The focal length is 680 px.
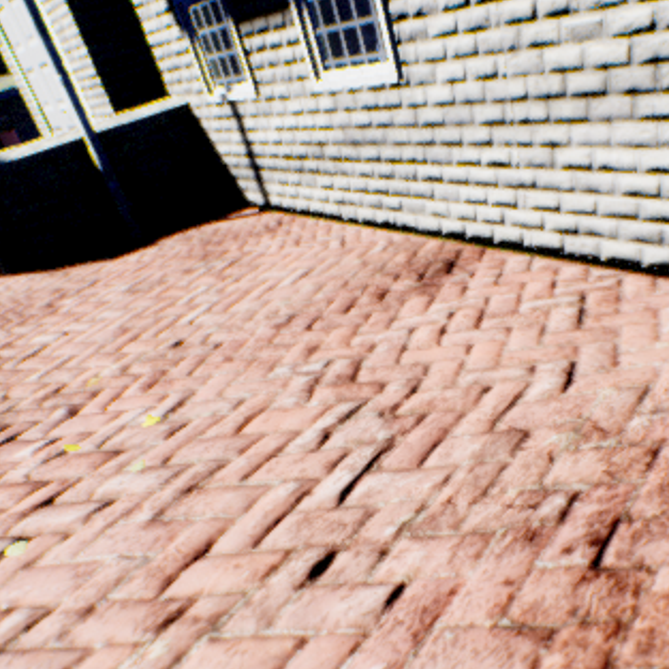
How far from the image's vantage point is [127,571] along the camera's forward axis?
96.3 inches

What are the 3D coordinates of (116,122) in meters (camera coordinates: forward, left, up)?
(7.27, 2.06, 1.98)

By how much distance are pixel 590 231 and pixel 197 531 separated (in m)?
2.53

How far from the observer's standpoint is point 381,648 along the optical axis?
182cm

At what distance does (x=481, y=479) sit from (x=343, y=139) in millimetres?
3586

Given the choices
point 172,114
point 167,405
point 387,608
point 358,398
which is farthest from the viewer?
point 172,114

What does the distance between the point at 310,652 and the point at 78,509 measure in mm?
1453

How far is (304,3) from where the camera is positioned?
16.5ft

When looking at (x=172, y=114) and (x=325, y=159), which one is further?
(x=172, y=114)

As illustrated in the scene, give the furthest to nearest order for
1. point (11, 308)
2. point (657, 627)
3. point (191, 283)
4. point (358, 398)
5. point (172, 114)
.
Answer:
point (172, 114) > point (11, 308) > point (191, 283) > point (358, 398) > point (657, 627)

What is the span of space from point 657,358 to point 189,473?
205 centimetres

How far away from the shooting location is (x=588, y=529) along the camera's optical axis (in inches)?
79.0

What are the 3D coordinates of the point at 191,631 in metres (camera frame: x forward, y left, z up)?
(2.08, 0.44, -0.93)

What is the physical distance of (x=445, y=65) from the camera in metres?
4.10

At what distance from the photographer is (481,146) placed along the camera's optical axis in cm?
411

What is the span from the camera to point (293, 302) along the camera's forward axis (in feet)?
14.9

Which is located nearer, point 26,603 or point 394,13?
point 26,603

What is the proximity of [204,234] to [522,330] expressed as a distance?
4160 mm

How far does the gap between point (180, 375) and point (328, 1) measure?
299cm

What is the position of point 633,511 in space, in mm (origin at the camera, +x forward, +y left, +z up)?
(2018, -948, -561)

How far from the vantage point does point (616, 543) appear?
192 cm

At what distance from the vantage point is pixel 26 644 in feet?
7.36

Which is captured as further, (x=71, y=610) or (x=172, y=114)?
(x=172, y=114)
